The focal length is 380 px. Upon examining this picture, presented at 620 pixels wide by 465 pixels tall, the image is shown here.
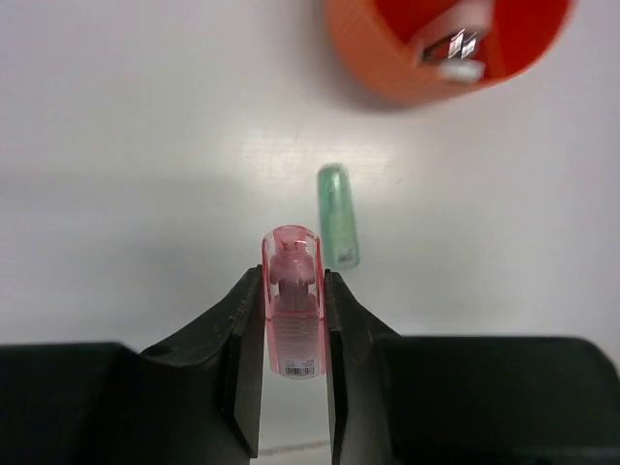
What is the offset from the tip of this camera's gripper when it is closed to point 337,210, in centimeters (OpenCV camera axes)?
(2.6, -3.6, 15.5)

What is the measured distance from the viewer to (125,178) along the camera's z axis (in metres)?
0.276

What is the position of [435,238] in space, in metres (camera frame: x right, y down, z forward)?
(0.109, 0.005, 0.339)

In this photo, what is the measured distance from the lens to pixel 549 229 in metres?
0.366

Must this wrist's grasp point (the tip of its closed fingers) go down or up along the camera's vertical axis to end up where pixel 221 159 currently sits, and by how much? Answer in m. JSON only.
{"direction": "up", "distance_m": 0.075}

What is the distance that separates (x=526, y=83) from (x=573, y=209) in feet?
0.432

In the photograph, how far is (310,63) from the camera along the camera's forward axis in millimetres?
295

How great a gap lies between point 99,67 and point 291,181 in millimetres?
157

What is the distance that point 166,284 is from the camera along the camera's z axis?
11.50 inches

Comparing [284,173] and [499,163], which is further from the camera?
[499,163]

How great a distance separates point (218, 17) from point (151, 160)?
0.378 feet

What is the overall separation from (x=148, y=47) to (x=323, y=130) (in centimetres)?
13.9

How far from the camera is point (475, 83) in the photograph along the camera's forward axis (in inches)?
8.94

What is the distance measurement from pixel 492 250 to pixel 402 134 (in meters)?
0.141

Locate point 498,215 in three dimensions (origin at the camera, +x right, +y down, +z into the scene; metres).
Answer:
(0.172, -0.016, 0.351)

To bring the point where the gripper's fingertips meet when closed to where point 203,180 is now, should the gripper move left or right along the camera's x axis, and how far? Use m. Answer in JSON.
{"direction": "left", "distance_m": 0.077}

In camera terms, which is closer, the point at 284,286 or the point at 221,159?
the point at 284,286

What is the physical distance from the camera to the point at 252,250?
0.997ft

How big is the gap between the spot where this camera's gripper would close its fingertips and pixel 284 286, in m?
0.014

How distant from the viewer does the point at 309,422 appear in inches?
13.17

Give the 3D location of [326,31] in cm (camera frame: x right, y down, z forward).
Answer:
(1.0, -15.7, 29.4)

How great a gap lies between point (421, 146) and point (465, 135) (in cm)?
4.3

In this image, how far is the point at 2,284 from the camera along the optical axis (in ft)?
0.876

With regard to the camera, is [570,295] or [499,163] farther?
[570,295]

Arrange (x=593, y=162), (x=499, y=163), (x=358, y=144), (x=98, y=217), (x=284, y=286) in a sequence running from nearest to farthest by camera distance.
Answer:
(x=284, y=286)
(x=98, y=217)
(x=358, y=144)
(x=499, y=163)
(x=593, y=162)

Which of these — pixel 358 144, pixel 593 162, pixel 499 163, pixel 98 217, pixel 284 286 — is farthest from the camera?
pixel 593 162

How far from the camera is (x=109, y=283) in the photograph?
28.3 centimetres
